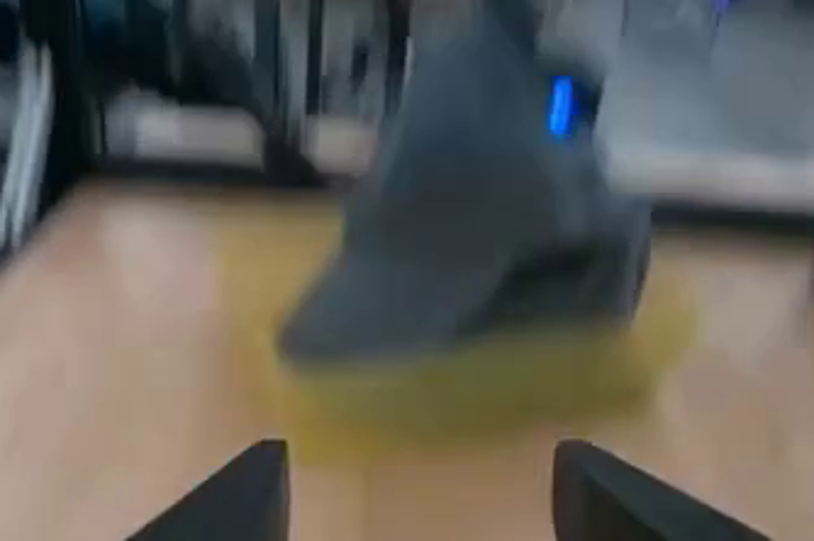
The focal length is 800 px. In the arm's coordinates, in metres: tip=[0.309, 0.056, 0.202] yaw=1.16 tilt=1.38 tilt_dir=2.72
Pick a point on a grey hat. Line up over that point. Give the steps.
Grey hat: at (498, 213)
Going straight down, the gripper lands: below the image
Error right in the image: about 0.077 m
Error up in the image: about 0.314 m
Image right, in the arm's axes = (cos(yaw), sin(yaw)) = (cos(1.16), sin(1.16)) = (0.399, 0.917)
Image up, in the arm's axes = (-sin(yaw), cos(yaw)) = (-0.917, 0.399)
Move = error right * image right + error up * image up = 0.077 * (0.399, 0.917) + 0.314 * (-0.917, 0.399) = (-0.257, 0.196) m
Goal = tip + move = (0.309, 0.056) + (-0.257, 0.196) = (0.052, 0.252) m
Distance to move = sqrt((-0.257)^2 + 0.196^2) = 0.323 m
Lined up before the move (within 0.02 m)? 0.323 >= 0.02, so no
